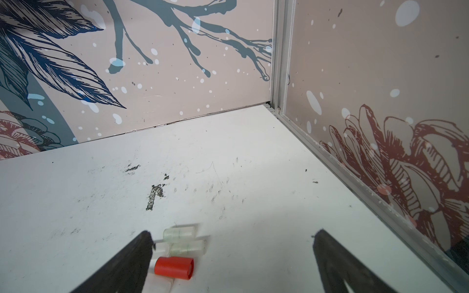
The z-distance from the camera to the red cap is 7 inches.
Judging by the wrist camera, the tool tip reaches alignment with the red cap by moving down.
